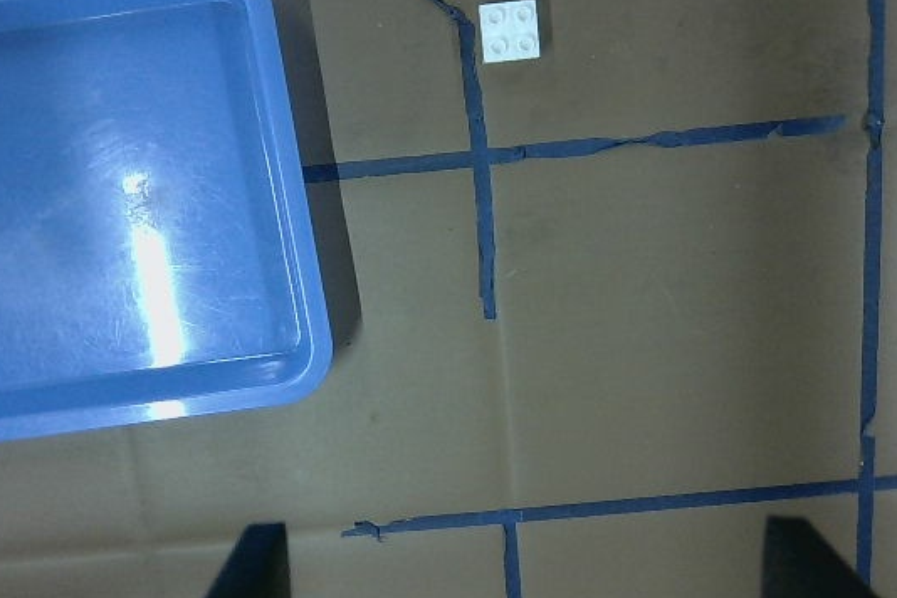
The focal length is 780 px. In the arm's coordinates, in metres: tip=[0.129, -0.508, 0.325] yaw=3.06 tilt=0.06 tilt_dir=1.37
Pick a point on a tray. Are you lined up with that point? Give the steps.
Tray: pixel (296, 190)
Spot straight below the gripper: (488, 269)
Error right in the image ~ -0.110 m
Error up in the image ~ 0.053 m
Image right, in the arm's axes = (cos(yaw), sin(yaw)) = (cos(3.06), sin(3.06)) = (-0.997, 0.082)
Image up, in the arm's axes = (-sin(yaw), cos(yaw)) = (-0.082, -0.997)
Move = error right * image right + error up * image up = -0.110 * (-0.997, 0.082) + 0.053 * (-0.082, -0.997) = (0.105, -0.062) m
Goal = tip + move = (0.129, -0.508) + (0.105, -0.062) = (0.234, -0.570) m
Distance to move = sqrt(0.105**2 + (-0.062)**2) = 0.122 m
Lined up (within 0.02 m)? 0.122 >= 0.02, so no
